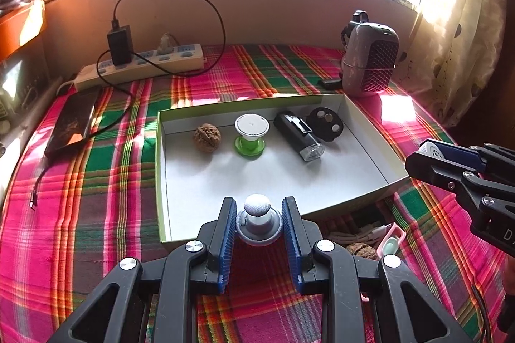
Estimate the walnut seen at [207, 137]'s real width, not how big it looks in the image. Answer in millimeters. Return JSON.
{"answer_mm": 28}
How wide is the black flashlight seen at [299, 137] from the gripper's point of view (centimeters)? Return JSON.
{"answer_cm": 3}
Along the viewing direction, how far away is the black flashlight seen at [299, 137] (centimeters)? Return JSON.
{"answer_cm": 23}
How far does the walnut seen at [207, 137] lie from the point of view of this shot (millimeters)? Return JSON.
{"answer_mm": 215}
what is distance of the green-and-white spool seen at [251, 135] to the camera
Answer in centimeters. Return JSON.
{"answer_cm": 21}
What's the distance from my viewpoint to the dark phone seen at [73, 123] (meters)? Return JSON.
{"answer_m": 0.23}
